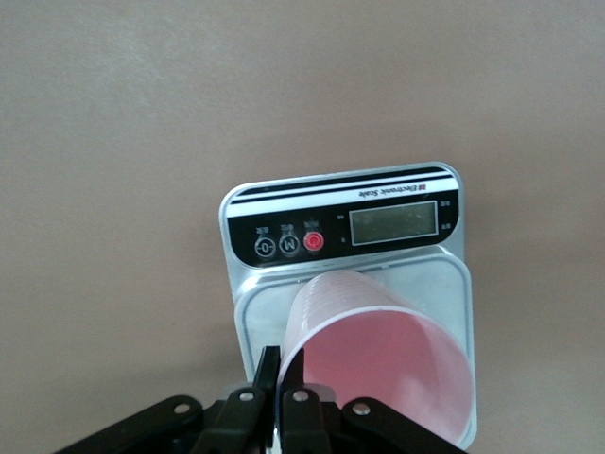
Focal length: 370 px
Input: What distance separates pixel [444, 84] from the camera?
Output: It's roughly 22.6 cm from the lens.
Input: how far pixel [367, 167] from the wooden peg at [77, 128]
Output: No wooden peg in view, so I can't say.
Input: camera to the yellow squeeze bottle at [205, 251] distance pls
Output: There isn't a yellow squeeze bottle in this view.
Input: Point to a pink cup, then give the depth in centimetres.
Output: [378, 365], 19.7 cm
